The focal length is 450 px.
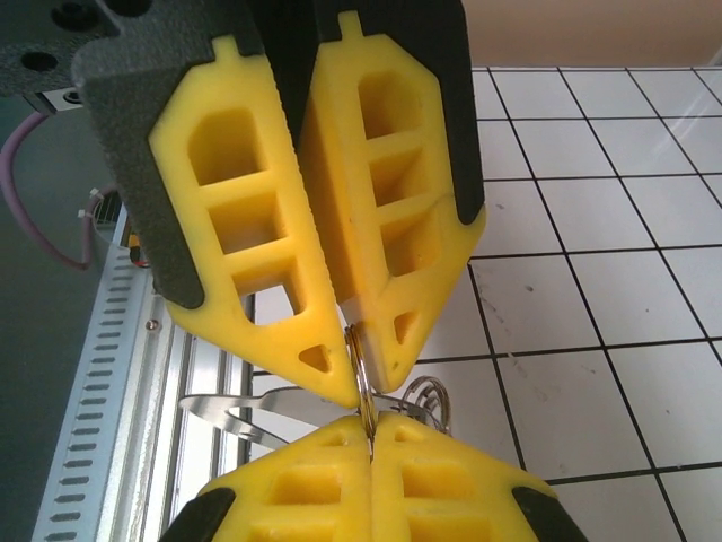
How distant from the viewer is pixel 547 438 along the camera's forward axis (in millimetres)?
339

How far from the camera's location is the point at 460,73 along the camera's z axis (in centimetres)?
7.6

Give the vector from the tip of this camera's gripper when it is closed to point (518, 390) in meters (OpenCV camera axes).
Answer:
(0.125, 0.058, 0.265)

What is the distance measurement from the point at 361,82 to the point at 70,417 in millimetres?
360

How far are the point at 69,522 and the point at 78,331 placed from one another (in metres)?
0.142

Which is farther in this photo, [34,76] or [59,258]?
[59,258]

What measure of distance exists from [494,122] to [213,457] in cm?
46.7

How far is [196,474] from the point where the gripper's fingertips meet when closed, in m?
0.269

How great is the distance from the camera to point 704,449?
1.119 feet

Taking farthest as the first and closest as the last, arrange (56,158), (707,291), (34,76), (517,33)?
(517,33)
(56,158)
(707,291)
(34,76)

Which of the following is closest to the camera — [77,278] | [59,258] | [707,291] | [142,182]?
[142,182]

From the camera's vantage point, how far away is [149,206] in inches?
2.52

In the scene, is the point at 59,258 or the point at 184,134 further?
the point at 59,258

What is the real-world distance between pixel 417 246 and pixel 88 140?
515 millimetres

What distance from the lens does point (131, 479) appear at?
1.008ft

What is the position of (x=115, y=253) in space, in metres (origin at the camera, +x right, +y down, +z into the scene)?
(-0.224, -0.020, 0.405)

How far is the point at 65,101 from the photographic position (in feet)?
0.330

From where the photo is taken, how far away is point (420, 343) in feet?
0.275

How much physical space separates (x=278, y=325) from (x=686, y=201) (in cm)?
56.1

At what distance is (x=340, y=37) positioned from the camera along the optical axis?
6.8 centimetres

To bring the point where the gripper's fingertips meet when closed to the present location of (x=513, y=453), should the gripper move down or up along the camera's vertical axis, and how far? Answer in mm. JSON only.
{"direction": "down", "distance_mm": 98}

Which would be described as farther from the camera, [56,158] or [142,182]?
[56,158]

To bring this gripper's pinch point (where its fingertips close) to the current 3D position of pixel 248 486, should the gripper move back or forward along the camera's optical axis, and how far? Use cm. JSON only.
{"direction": "back", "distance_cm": 2.9}

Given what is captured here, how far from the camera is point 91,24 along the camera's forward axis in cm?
7.5

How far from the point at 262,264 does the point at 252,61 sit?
3.0cm

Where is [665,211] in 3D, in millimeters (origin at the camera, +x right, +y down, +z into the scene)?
(327, -69, 474)

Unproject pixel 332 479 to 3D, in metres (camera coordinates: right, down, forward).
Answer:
(-0.005, 0.032, 0.070)
